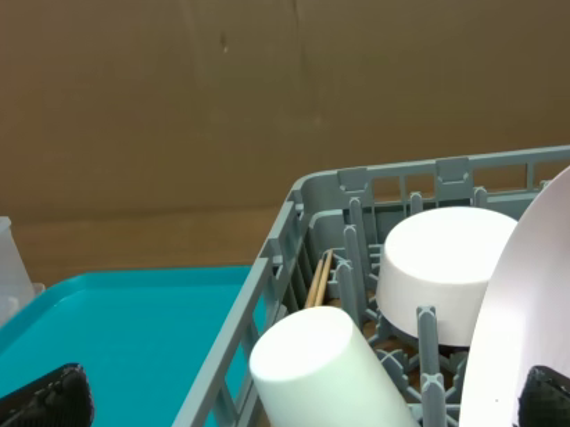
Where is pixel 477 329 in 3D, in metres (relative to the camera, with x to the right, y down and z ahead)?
(0.099, 0.060, 0.226)

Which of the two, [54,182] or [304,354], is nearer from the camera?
[304,354]

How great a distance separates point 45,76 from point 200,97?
25.0 cm

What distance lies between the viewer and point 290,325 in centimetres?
23.4

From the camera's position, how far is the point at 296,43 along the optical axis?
57.4 centimetres

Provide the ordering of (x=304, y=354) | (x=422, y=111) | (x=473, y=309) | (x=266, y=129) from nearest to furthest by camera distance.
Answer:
1. (x=304, y=354)
2. (x=473, y=309)
3. (x=422, y=111)
4. (x=266, y=129)

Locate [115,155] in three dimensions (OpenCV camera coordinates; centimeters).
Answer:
(-26.6, -9.0, 72.2)

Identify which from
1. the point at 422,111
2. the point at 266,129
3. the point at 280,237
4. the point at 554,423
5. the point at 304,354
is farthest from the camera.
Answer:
the point at 266,129

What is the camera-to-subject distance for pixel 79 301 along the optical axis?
0.520 metres

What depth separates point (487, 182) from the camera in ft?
1.410

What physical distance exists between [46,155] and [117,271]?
13.45 inches

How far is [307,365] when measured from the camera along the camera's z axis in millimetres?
203

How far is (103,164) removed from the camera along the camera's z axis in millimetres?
735

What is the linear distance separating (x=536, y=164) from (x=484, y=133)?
17.3cm

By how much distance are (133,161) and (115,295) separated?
268 millimetres

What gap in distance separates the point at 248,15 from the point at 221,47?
5.6cm

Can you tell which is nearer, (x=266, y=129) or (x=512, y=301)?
(x=512, y=301)

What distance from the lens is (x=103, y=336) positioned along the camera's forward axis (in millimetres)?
450

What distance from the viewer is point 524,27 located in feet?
1.648

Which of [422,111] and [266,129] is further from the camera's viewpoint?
[266,129]

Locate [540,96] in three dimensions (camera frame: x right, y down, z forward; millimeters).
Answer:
(307, -141, 529)

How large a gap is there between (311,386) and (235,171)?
0.508 m

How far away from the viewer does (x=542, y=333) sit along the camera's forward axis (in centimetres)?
19.5
